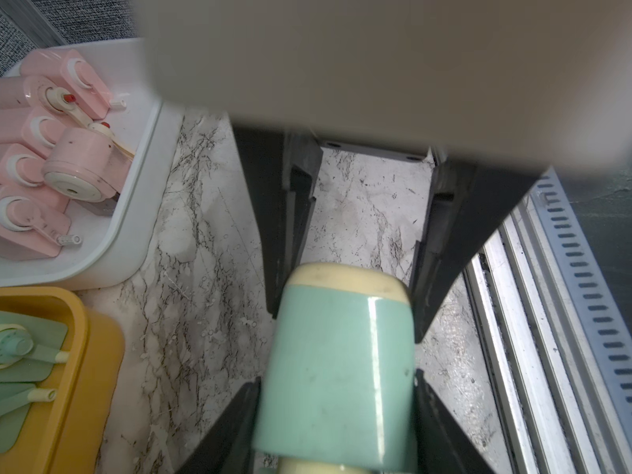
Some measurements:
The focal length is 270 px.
Input: So how far away from us is the surface at (47, 433) in this picture? (Unit: mm) Leave out the unit.
Output: 204
Input: Tell me the distance between the camera and the surface at (608, 356). (Unit: mm) Leave out the unit.
Output: 230
Input: So how far away from us is the surface at (401, 403) in this picture? (Unit: mm) Leave out the unit.
Output: 78
Input: I wonder if the surface at (214, 175) is further away from the camera than the surface at (116, 393). Answer yes or no.
Output: yes
